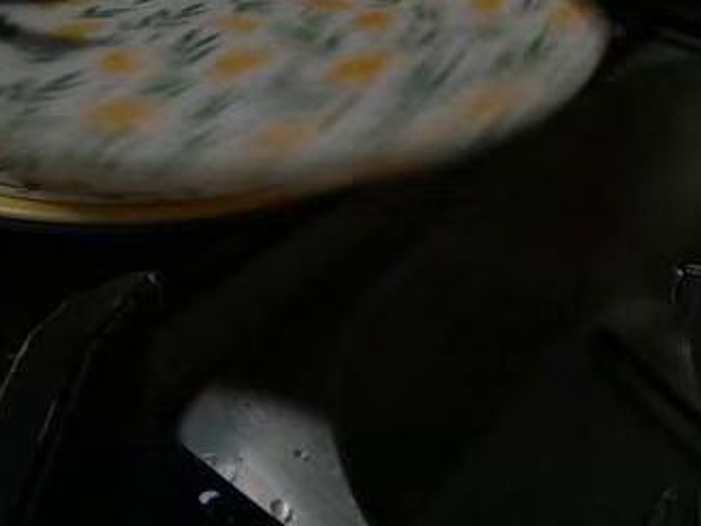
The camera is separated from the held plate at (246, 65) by 9.7 in.
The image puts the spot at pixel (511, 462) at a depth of 15.8 in.
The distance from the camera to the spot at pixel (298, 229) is 9.0 in.
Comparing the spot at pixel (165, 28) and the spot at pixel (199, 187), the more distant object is the spot at pixel (165, 28).
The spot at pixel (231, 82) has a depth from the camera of 9.3 in.
